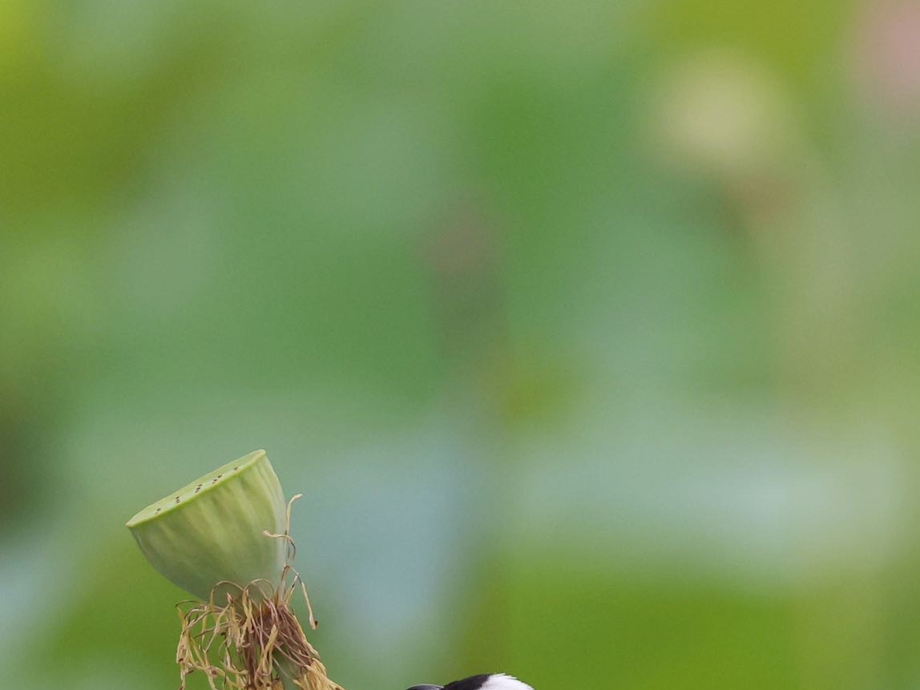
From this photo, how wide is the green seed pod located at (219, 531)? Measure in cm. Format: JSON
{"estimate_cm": 5.0}
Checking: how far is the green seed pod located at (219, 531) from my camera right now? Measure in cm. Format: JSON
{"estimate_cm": 100.6}
